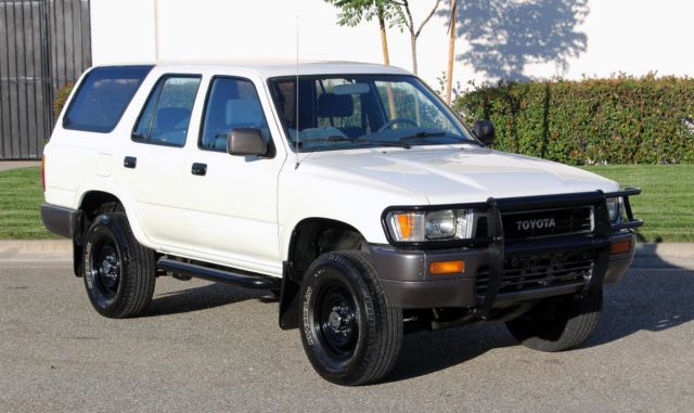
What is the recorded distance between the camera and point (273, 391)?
6.91m

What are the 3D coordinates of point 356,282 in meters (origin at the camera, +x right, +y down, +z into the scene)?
(0.05, 0.42, 6.75)

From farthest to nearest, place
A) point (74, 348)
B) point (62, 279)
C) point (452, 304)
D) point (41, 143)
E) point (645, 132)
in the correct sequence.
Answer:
point (41, 143), point (645, 132), point (62, 279), point (74, 348), point (452, 304)

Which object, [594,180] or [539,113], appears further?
[539,113]

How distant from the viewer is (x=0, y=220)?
13.8m

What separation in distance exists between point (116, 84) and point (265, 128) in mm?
2018

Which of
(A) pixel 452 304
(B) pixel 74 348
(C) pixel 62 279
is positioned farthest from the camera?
(C) pixel 62 279

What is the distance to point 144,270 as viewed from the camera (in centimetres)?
890

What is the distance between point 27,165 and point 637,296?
14.0 meters

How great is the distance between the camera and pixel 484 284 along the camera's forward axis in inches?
263

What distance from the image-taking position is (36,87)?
73.4ft

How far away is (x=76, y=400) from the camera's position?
265 inches

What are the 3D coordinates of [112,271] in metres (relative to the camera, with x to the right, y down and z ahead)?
(-1.76, 0.49, 9.15)

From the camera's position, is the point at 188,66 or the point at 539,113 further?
the point at 539,113

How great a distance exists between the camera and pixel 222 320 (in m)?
9.06

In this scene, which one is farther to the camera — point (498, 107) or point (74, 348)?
point (498, 107)

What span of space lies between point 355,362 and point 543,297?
1138 millimetres

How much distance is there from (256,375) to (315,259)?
2.59ft

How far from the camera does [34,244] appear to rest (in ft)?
40.4

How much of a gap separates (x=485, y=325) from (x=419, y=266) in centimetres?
245

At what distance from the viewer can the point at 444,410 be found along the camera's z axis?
21.4 feet

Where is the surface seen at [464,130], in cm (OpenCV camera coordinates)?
(82, -53, 852)

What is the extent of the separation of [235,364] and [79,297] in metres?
2.81
